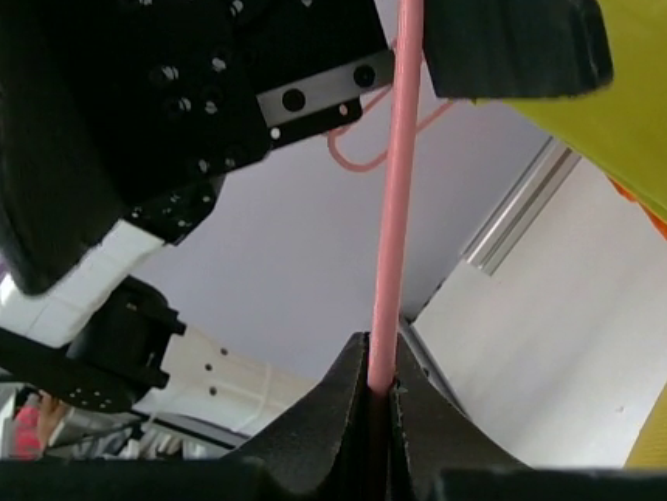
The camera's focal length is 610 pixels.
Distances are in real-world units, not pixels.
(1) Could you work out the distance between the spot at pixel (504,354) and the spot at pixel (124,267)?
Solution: 45 centimeters.
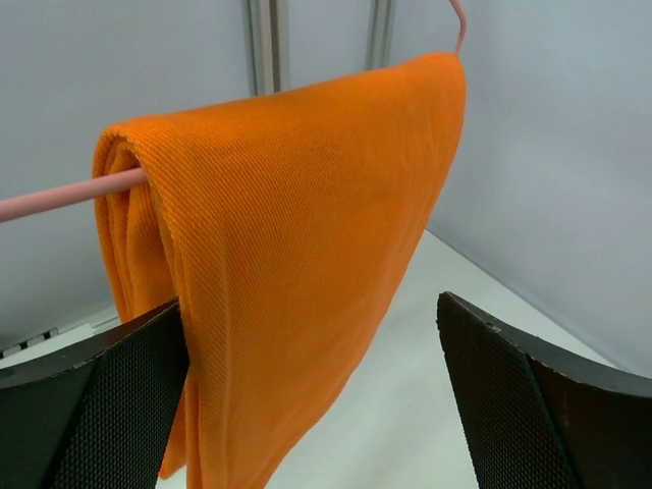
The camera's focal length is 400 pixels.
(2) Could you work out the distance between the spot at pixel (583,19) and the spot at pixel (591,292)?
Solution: 36 centimeters.
